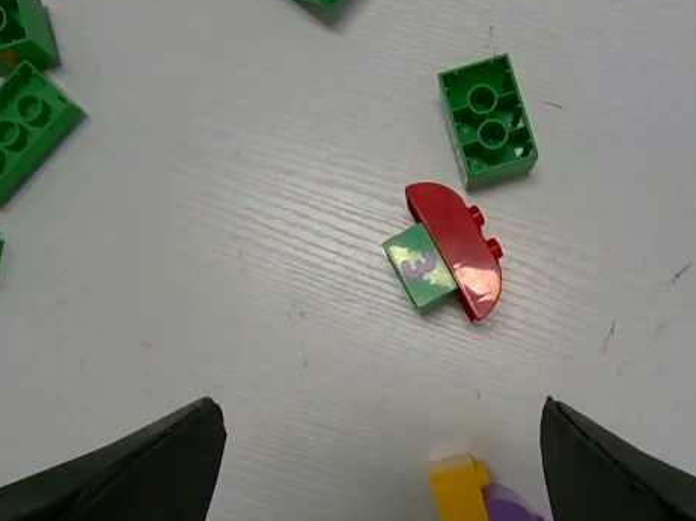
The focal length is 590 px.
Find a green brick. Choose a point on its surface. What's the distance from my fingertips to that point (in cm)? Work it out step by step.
Where the fingertips would meet: pixel (380, 414), depth ≈ 14.9 cm
Green brick: pixel (493, 143), depth ≈ 26.2 cm
Ahead = object depth − fingertip depth = 26.2 − 14.9 = 11.3 cm
Right of the fingertips ≈ 4.5 cm
Down from the fingertips ≈ -10.8 cm
Distance = √(ahead² + right² + down²) = √(11.3² + 4.5² + (-10.8)²) = 16.3 cm
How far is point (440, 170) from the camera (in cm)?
27.6
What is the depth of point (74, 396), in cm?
28.3
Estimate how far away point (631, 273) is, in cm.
27.1
